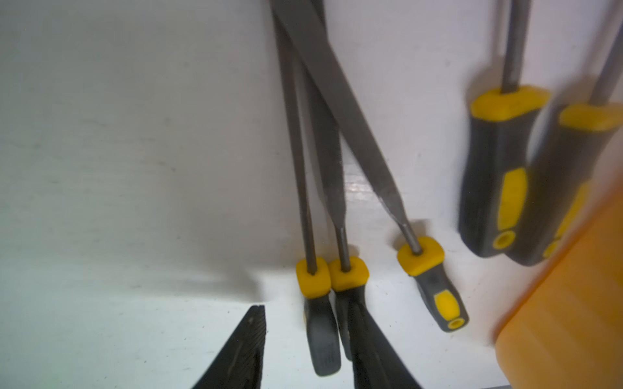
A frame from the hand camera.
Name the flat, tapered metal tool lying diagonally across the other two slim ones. A small file
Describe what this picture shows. Two dark gripper fingers reach toward three slim files with black and yellow handles on a pale surface, with two larger similar handles and a blurry orange object to the right.
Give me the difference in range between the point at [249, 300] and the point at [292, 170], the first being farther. Around 0.029 m
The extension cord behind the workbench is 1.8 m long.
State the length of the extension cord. 1.8 m
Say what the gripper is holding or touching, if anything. Nothing clearly; its fingers are open near a tool handle
